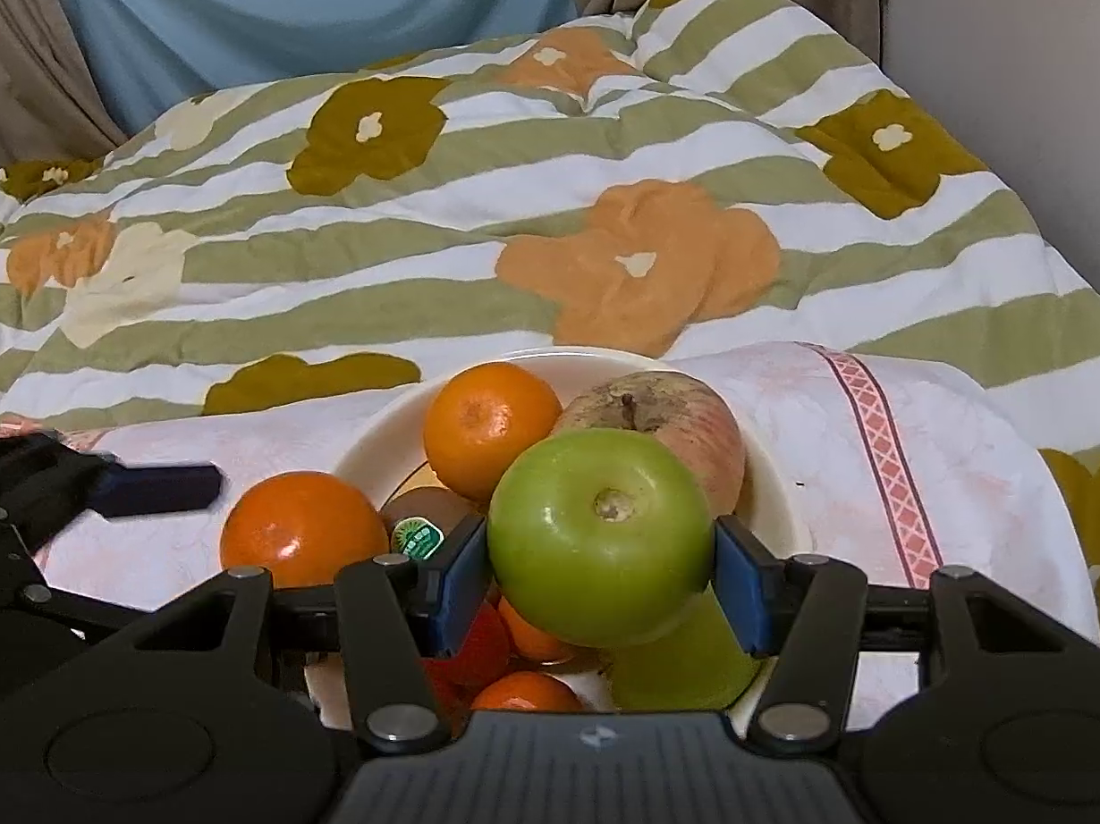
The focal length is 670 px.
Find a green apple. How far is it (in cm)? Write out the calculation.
Pixel: (597, 525)
Edge pixels: (488, 538), (712, 538)
Size in pixels = 712 - 488 = 224 px
Real size ~ 4.3 cm
Depth = focal length * real size / size in pixels = 670 * 4.3 / 224 = 12.9 cm
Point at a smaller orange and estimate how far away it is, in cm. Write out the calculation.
Pixel: (494, 412)
Edge pixels: (436, 474), (530, 373)
Size in pixels = sqrt((530 - 436)**2 + (474 - 373)**2) = 138 px
Real size ~ 5.6 cm
Depth = focal length * real size / size in pixels = 670 * 5.6 / 138 = 27.2 cm
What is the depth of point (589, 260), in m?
0.663
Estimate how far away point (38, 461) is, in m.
0.156
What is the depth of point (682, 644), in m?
0.186
